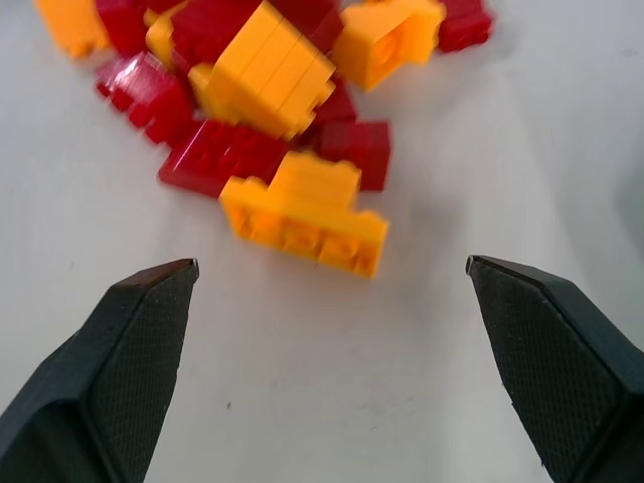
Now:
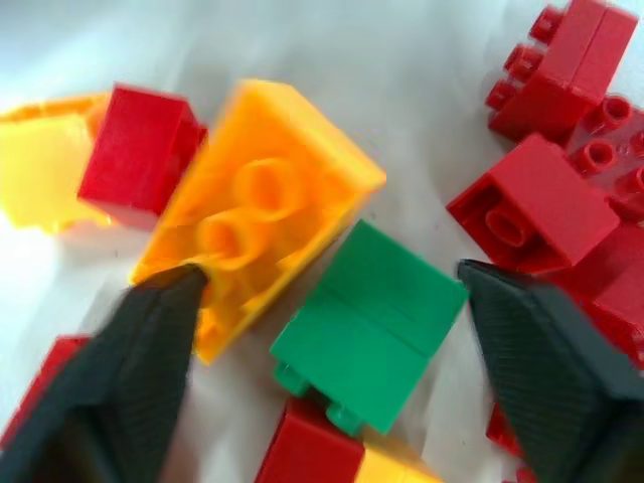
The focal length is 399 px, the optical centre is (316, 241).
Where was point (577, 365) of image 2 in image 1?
on the gripper
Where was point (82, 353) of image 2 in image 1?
on the gripper
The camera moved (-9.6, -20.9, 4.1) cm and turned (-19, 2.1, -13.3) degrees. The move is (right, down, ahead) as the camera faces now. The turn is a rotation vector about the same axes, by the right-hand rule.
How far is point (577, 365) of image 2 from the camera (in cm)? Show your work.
In image 1: it moves with the camera, so can't triangulate
Depth by eye ≈ 6.1 cm
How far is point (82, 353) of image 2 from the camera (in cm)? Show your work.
In image 1: it moves with the camera, so can't triangulate
Depth by eye ≈ 6.2 cm
